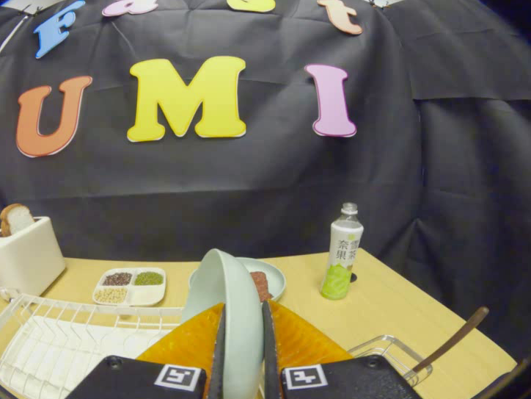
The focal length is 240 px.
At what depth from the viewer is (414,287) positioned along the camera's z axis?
429 millimetres

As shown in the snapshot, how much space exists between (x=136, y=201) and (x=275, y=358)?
2.045ft

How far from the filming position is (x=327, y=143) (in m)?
0.694

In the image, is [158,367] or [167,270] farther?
[167,270]

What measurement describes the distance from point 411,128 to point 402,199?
0.324 meters

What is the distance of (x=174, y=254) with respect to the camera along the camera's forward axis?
630 mm

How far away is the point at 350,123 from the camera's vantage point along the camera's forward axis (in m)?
0.704

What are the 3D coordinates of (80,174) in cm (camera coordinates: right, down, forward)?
(-52.1, -8.8, 51.8)

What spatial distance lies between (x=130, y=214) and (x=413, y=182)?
98.6cm

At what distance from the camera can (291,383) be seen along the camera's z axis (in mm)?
53

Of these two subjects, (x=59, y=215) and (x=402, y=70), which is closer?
(x=59, y=215)

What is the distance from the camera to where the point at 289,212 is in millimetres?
697

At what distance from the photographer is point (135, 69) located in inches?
19.93

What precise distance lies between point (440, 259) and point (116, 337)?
1024mm

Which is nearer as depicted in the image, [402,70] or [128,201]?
[128,201]

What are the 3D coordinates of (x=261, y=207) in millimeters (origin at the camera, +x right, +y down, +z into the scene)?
(-11, 24, 673)

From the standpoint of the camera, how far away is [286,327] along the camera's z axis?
103 millimetres
